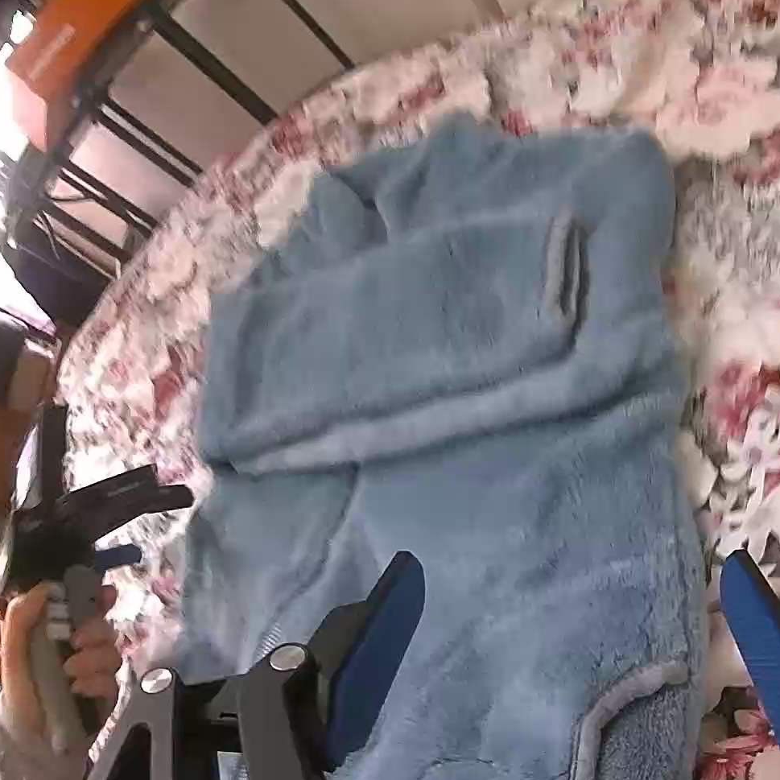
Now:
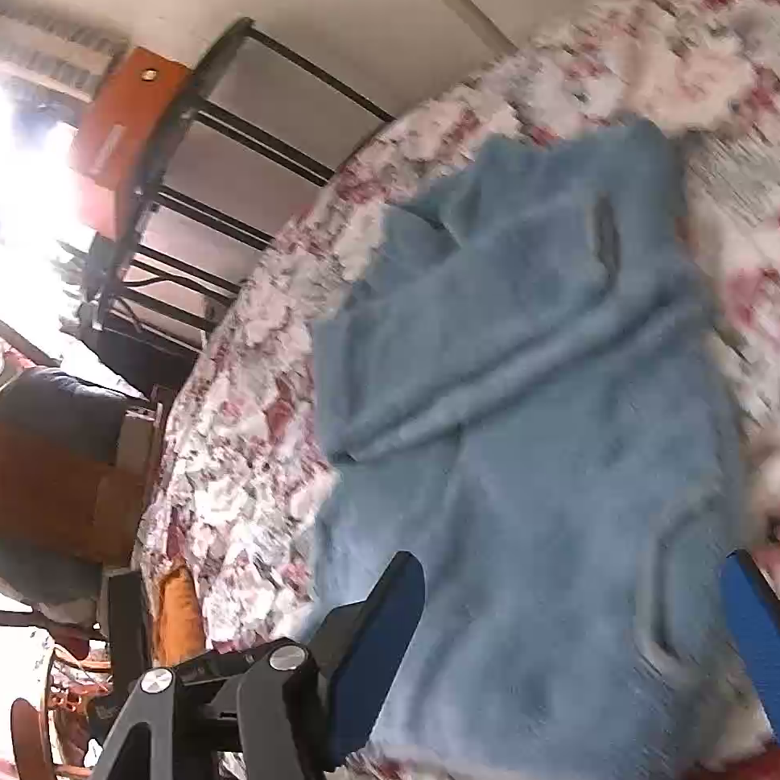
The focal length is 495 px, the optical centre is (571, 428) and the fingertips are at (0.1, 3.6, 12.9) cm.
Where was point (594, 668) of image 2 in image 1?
out of view
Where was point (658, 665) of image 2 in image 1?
out of view
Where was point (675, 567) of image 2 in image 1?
[617, 762]
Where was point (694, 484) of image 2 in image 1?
[647, 653]
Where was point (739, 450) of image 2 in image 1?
[704, 606]
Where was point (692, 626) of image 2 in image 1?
out of view
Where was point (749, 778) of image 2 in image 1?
out of view
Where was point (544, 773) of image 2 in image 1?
out of view
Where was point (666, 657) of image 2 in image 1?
out of view
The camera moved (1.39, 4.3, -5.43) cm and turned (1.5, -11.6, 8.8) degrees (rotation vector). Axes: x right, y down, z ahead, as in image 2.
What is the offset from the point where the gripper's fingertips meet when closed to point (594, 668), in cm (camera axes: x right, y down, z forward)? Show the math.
Match in image 1: out of view, so can't triangulate
Depth by eye ≈ 14.4 cm
Right of the camera ≈ 0.7 cm
Down from the camera ≈ 7.6 cm
Offset = (right, down, depth) - fingertips = (0.7, 7.6, 14.4) - (0.1, 3.6, 12.9) = (0.6, 4.0, 1.5) cm
Would the fingertips close on that exact spot? no
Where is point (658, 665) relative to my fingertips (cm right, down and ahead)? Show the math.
Match in image 1: out of view, so can't triangulate
Depth by eye ≈ 13.0 cm
Right of the camera ≈ 2.5 cm
Down from the camera ≈ 6.9 cm
Offset = (right, down, depth) - fingertips = (2.5, 6.9, 13.0) - (0.1, 3.6, 12.9) = (2.4, 3.3, 0.1) cm
Would the fingertips close on that exact spot? no
